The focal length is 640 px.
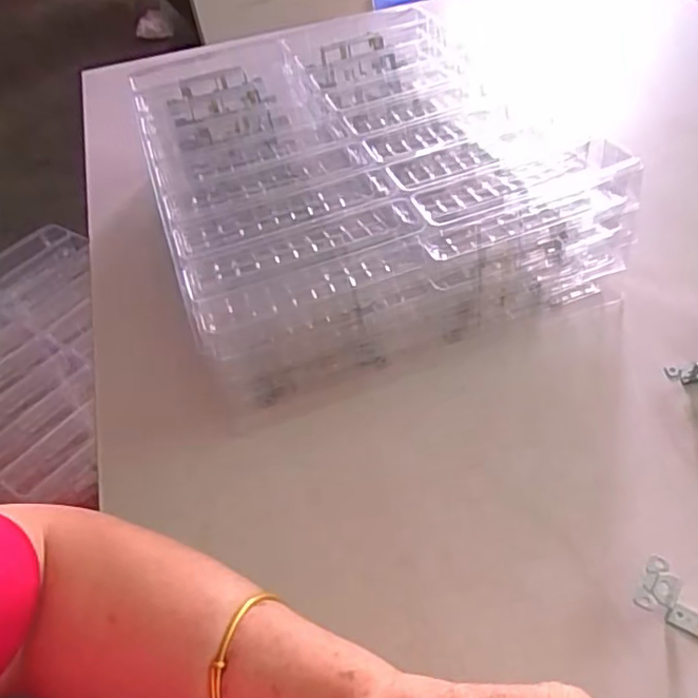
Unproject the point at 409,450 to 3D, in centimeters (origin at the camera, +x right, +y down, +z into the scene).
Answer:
(4.4, 7.3, 45.6)

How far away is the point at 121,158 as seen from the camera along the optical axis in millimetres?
757

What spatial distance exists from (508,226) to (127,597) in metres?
0.353

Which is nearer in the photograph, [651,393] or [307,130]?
[651,393]

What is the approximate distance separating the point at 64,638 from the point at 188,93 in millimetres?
534

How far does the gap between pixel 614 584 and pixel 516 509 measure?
0.244 feet

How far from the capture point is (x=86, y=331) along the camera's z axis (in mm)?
866

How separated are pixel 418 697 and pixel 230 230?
374 mm

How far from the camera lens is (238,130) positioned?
639 millimetres

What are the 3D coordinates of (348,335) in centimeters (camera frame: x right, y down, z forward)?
(0.1, -0.9, 47.5)

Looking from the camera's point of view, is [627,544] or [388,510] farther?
[388,510]

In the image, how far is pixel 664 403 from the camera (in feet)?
1.497

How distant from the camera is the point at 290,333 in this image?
460mm

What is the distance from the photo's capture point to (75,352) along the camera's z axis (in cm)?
84.4

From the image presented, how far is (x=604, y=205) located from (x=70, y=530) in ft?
1.378

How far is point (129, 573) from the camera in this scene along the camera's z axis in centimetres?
33.3

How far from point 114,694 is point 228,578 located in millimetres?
75

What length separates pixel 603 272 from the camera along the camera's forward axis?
1.689 ft

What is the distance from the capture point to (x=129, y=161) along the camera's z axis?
29.50 inches

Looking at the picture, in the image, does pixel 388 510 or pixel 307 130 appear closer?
pixel 388 510

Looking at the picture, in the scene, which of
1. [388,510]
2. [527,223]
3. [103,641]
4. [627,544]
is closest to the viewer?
[103,641]

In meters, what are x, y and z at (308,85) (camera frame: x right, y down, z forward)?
(-0.040, -0.270, 0.670)

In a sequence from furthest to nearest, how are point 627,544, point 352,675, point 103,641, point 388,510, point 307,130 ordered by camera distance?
point 307,130, point 388,510, point 627,544, point 103,641, point 352,675
